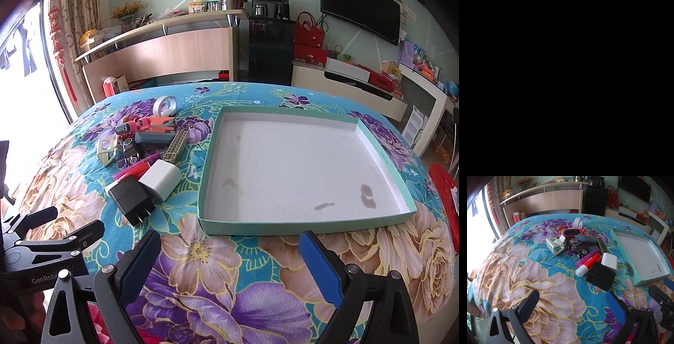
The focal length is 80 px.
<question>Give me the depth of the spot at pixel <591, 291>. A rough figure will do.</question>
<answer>0.15 meters, roughly.</answer>
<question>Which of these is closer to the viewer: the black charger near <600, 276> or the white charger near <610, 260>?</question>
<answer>Closer: the black charger</answer>
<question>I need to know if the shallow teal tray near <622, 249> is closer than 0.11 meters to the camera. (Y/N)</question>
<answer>N.</answer>
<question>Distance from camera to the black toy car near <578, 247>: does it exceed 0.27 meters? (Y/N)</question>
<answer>N.</answer>
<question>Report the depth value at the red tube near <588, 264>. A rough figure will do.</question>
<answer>0.17 meters or so.</answer>
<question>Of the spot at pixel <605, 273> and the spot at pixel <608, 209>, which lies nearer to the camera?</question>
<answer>The spot at pixel <605, 273> is the nearer one.</answer>
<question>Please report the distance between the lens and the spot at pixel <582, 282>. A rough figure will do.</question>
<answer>Roughly 0.16 meters.</answer>
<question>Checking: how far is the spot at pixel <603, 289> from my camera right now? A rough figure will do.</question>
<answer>Its depth is about 0.15 meters.</answer>
